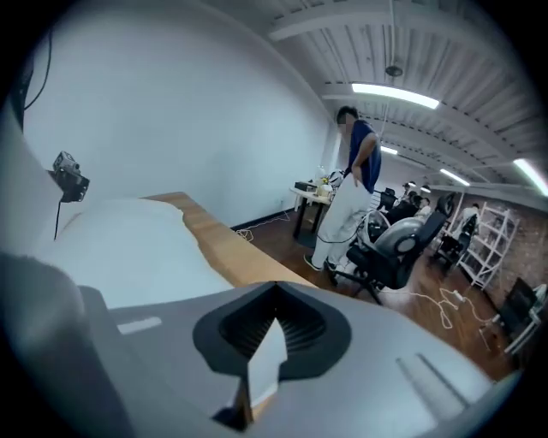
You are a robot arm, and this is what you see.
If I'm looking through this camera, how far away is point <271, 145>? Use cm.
The depth is 181.3cm.
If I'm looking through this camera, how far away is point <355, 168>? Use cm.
The depth is 93.1cm.
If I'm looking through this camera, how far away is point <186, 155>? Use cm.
The depth is 101.7cm.
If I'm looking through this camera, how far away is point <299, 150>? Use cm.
The depth is 241.0cm.
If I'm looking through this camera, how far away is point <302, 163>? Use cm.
The depth is 271.5cm.
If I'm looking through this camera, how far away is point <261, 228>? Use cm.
The depth is 211.2cm.
